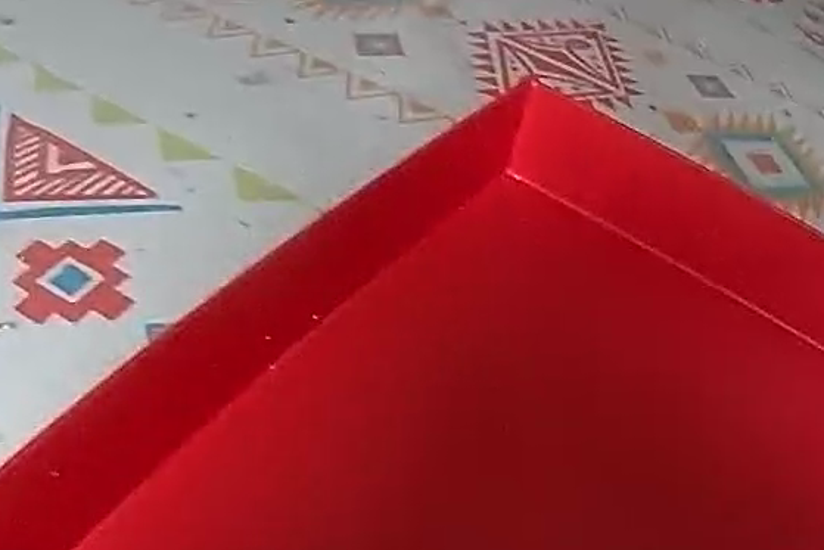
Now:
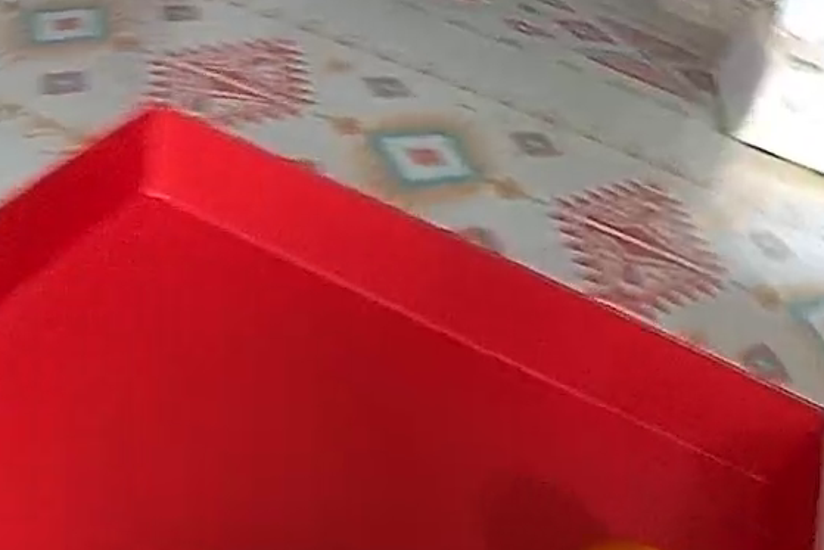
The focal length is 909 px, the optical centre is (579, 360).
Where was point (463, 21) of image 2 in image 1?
[759, 24]
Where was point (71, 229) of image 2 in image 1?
[436, 204]
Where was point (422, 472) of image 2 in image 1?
out of view
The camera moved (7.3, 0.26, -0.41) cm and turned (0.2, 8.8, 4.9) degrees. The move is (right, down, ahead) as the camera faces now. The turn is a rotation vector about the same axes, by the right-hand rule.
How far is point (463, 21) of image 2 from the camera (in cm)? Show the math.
Match in image 1: (759, 24)
Lens distortion: too large to triangulate
Estimated depth ≈ 47.2 cm
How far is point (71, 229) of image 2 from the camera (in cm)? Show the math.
Match in image 1: (436, 204)
Lens distortion: too large to triangulate
Estimated depth ≈ 24.1 cm
